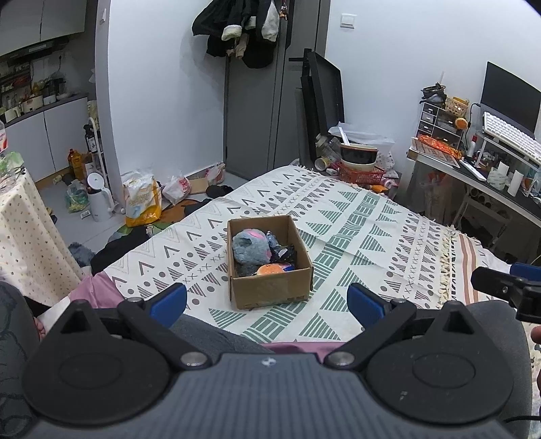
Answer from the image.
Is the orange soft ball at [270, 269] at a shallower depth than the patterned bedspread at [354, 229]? Yes.
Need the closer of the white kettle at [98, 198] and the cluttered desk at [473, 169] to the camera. The cluttered desk.
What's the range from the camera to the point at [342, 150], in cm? 95.8 centimetres.
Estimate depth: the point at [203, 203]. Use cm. 152.9 centimetres.
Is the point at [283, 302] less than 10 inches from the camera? No.
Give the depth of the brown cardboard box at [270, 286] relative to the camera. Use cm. 45.8 centimetres.
